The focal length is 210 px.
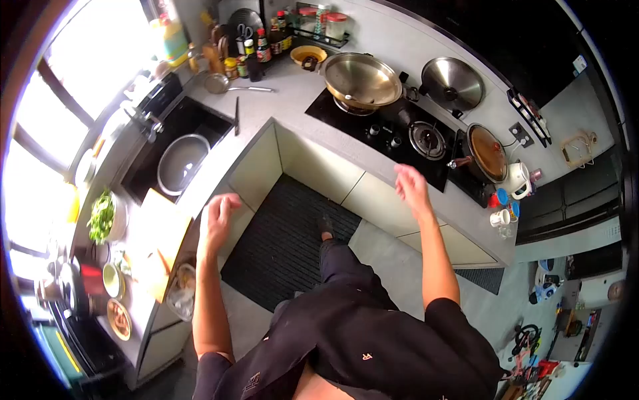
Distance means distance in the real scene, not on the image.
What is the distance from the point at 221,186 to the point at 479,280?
2.426 meters

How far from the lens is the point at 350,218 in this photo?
5.045 ft

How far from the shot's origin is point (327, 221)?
1467 mm

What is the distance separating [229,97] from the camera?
860 mm

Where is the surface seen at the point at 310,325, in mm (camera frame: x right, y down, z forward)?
(-19, 215, 313)

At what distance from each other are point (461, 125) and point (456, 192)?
435 mm

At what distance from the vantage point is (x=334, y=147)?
824mm

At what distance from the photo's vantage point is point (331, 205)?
1.518 m

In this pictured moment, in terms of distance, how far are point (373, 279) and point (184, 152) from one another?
3.567ft

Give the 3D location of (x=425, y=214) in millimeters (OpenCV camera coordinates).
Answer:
(244, 29, 437)

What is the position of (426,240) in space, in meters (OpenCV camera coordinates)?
(0.250, 0.091, 0.440)

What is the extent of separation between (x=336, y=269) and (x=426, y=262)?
36.8 centimetres

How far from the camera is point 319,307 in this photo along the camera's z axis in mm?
370

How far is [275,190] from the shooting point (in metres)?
1.505

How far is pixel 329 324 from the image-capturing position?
29.4 centimetres

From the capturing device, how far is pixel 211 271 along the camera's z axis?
0.349m
